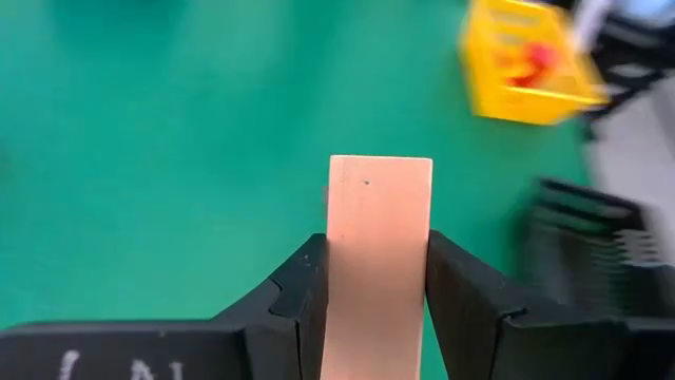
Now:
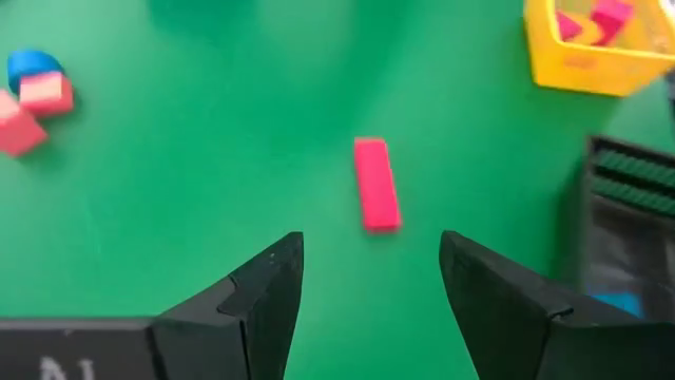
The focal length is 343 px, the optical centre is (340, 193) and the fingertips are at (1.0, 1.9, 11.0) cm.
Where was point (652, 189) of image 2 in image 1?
[584, 217]
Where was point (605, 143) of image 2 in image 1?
[550, 182]
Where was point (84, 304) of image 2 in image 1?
out of view
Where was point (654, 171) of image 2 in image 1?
[588, 204]
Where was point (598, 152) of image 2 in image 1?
[545, 189]
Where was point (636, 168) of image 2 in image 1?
[573, 202]
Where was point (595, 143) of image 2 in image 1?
[543, 182]
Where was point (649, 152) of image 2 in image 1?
[584, 191]
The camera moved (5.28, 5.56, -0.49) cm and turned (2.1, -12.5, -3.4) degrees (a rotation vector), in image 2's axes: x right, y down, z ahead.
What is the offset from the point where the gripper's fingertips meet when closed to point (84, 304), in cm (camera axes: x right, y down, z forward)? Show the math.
Same point in image 1: out of view, so can't triangulate
Depth ≈ 22.2 cm
Right of the camera ≈ -16.8 cm
Down from the camera ≈ 7.3 cm
Offset = (right, down, depth) - fingertips = (-16.8, 7.3, 22.2) - (1.0, 1.9, 11.0) = (-17.8, 5.4, 11.2) cm
Would the fingertips close on that exact spot? no
